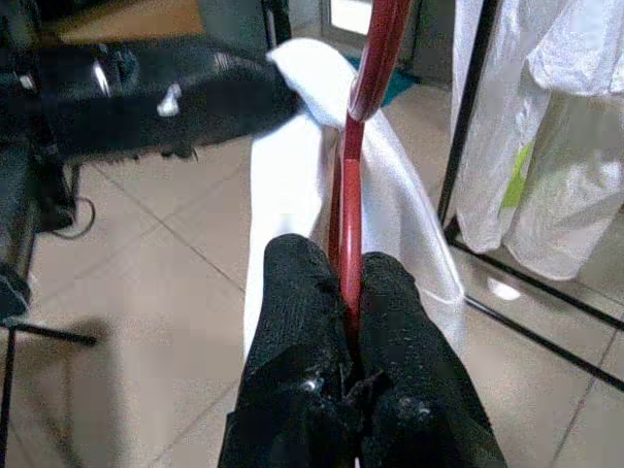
What's the distance to the spot at pixel (x=612, y=296) from the camera position, in inches? -> 37.5 inches.
Please report the distance between the lens and the spot at pixel (x=524, y=114). Give it in inches. -> 23.7 inches.
Could you work out the distance between the spot at pixel (x=556, y=324) and the spot at pixel (x=598, y=307), in inches? -> 4.3 inches.
